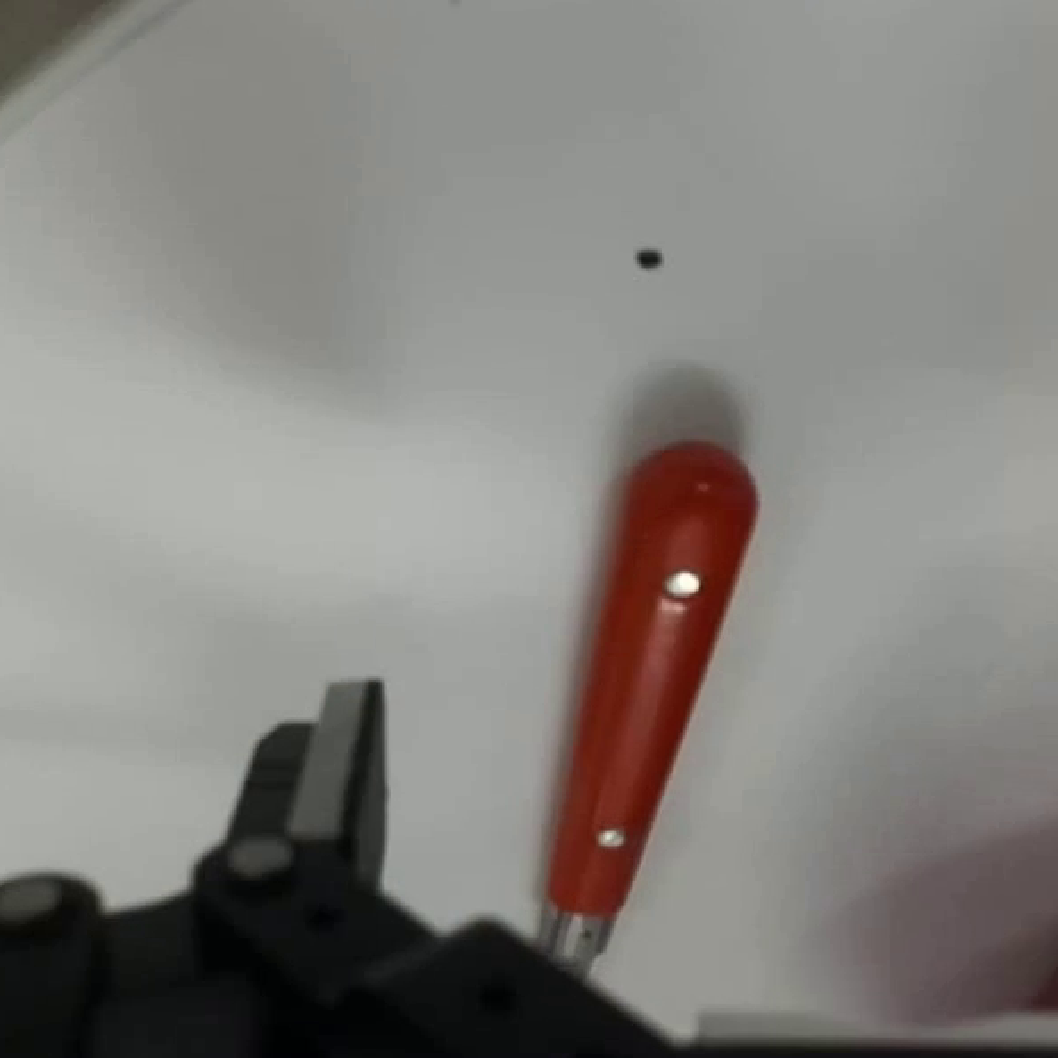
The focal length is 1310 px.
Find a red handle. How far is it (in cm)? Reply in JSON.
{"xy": [662, 671], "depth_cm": 17.3}
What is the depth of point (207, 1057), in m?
0.112
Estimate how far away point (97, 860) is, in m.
0.218
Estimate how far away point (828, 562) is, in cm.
18.5
